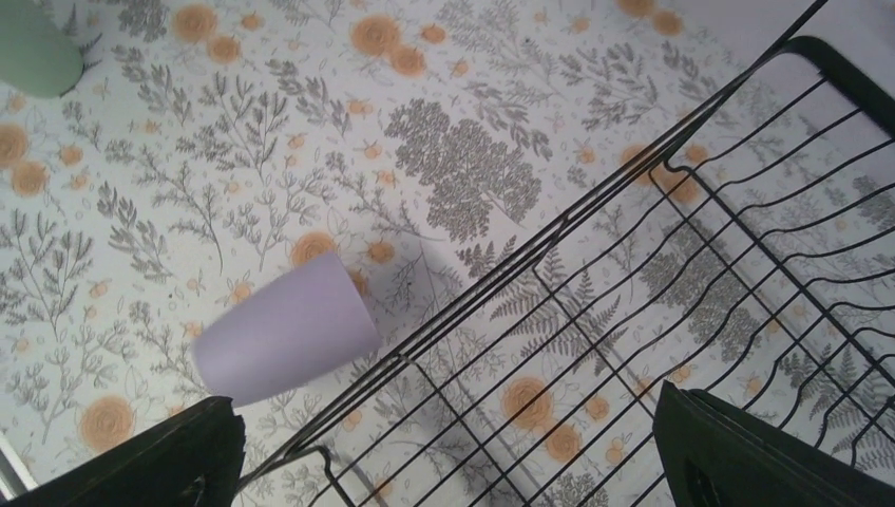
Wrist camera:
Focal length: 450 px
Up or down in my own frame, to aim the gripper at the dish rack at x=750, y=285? down
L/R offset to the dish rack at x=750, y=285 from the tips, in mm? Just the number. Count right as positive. 257
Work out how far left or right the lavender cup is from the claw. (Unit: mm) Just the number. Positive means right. -97
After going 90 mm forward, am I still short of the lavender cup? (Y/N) Y
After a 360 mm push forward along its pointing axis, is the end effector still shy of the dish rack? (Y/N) N
